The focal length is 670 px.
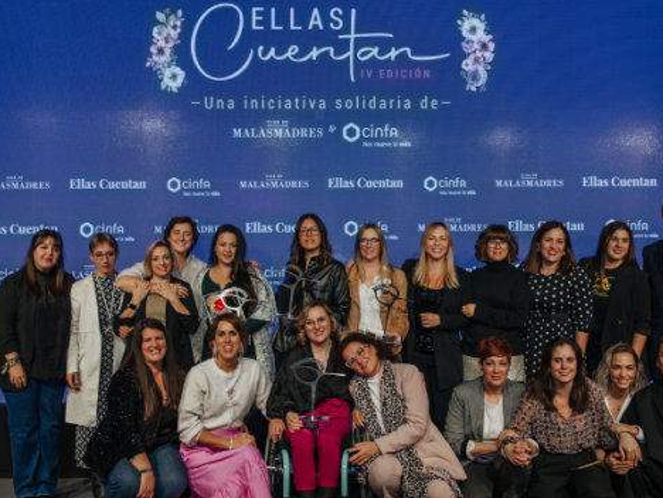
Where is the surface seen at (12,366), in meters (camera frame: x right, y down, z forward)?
(-1.81, 0.67, 3.83)

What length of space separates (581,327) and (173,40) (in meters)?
3.34

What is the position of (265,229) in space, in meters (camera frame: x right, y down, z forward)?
(-0.46, -0.14, 4.71)

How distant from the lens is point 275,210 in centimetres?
472

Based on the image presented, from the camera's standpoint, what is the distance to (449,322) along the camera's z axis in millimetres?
3701

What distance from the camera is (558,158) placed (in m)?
4.70

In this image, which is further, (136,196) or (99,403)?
(136,196)

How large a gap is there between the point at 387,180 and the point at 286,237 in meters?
0.81

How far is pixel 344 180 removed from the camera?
15.5ft

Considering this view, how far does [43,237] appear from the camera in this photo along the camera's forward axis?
151 inches

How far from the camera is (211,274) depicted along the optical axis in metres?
3.98

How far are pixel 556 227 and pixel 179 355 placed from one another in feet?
7.48

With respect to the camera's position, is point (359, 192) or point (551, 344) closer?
point (551, 344)

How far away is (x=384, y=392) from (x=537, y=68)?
2.68m

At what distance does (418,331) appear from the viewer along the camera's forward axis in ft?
12.6

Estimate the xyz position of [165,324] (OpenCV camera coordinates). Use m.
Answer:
(-0.93, 0.42, 3.77)

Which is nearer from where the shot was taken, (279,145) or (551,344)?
(551,344)

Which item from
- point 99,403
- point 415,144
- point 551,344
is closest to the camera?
point 551,344

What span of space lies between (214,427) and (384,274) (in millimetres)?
1263

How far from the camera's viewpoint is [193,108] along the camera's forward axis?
4776 millimetres

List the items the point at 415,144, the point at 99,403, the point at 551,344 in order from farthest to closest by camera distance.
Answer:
the point at 415,144 → the point at 99,403 → the point at 551,344

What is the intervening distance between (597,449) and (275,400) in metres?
1.64

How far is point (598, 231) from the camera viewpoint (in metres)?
4.66
